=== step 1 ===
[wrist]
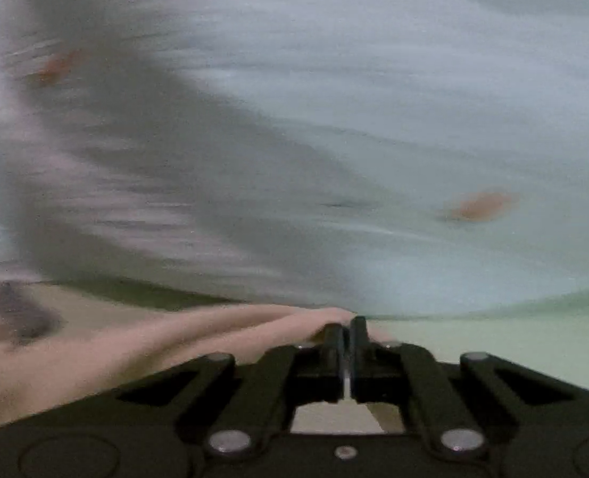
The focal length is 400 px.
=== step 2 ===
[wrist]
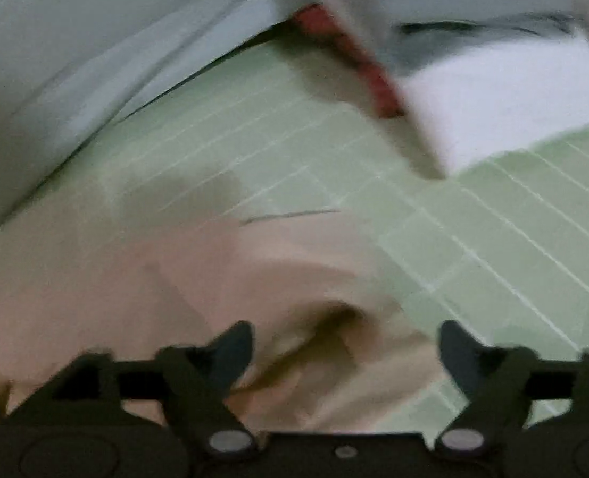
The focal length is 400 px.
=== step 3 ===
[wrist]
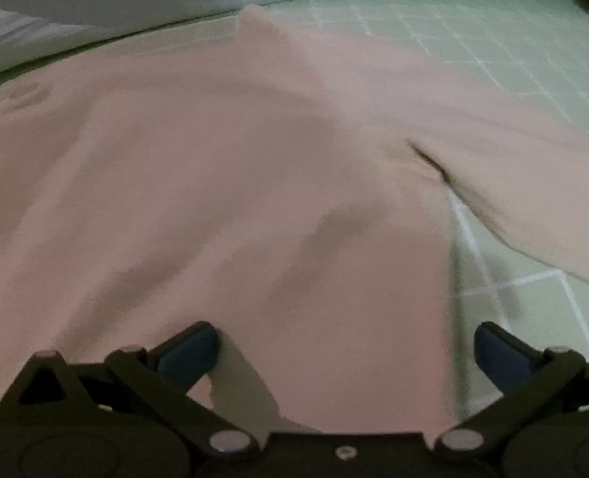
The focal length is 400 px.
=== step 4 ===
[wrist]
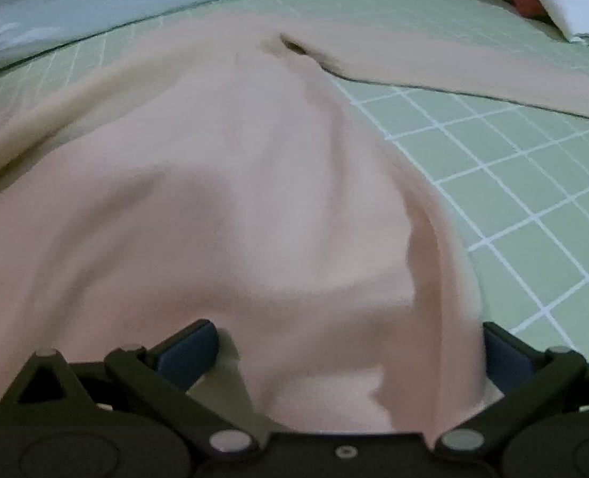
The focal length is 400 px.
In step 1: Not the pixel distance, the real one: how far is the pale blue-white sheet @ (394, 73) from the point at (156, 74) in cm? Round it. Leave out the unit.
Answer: 21
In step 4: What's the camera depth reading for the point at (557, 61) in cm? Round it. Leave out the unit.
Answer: 33
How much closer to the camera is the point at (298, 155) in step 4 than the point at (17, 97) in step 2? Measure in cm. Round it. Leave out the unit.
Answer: 10
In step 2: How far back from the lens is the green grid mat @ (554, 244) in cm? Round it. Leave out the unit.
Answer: 22
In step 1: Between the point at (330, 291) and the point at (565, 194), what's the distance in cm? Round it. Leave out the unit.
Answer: 27
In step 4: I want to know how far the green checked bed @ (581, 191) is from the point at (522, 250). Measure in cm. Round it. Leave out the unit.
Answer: 8
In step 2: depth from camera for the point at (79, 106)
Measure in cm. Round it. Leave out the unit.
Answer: 36
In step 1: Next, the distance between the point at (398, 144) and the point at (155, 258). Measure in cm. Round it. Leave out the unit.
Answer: 31
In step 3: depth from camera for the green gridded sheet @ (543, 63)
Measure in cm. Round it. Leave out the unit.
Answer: 26
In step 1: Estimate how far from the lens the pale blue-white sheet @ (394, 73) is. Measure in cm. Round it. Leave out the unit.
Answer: 28
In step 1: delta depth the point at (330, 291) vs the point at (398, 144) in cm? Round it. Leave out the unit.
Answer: 12
